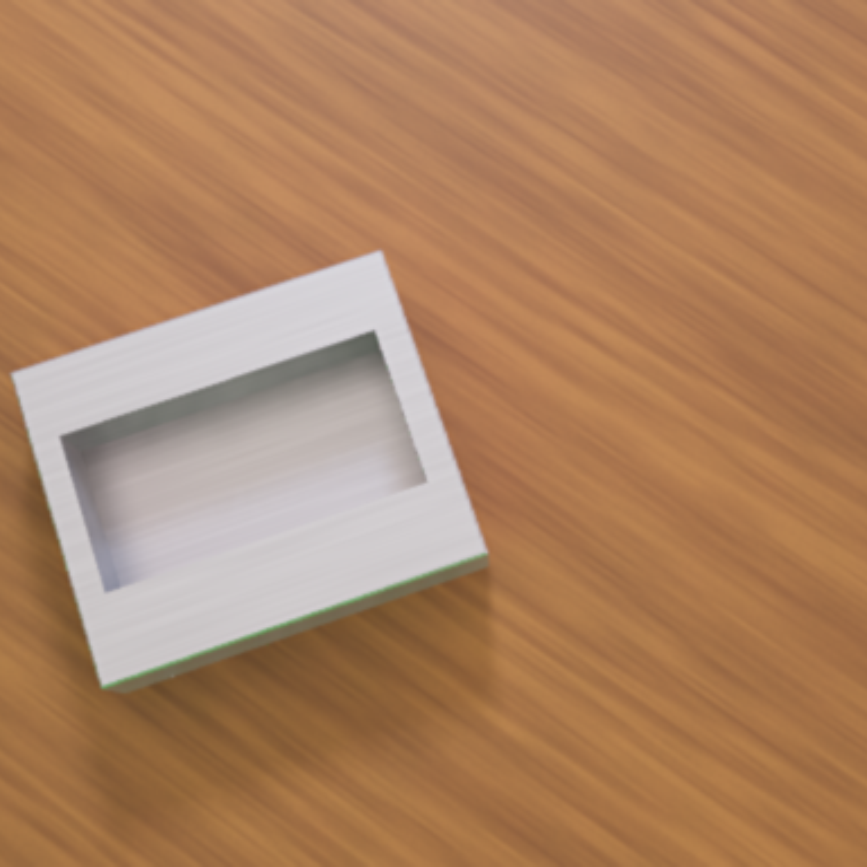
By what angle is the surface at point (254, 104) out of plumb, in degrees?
90 deg
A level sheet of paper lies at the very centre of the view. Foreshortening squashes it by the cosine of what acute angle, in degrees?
13 deg
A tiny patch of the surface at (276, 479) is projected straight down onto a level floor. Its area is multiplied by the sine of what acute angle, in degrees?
90 deg
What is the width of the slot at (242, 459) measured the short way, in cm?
3 cm
